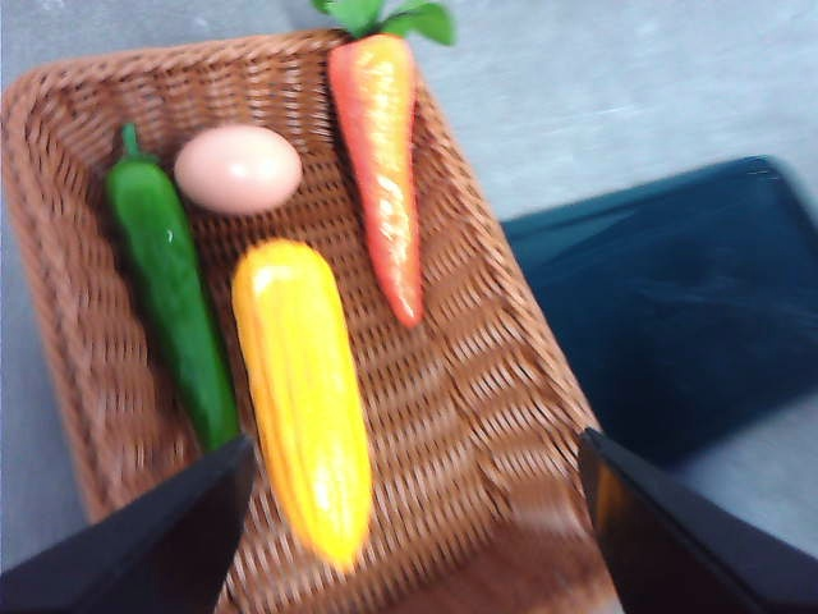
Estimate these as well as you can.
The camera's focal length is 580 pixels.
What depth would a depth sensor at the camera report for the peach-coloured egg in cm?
The peach-coloured egg sits about 27.9 cm away.
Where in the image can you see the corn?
303,390
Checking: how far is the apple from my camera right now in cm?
This image doesn't seem to have an apple in it.
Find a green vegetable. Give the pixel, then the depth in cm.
173,301, 25.9 cm
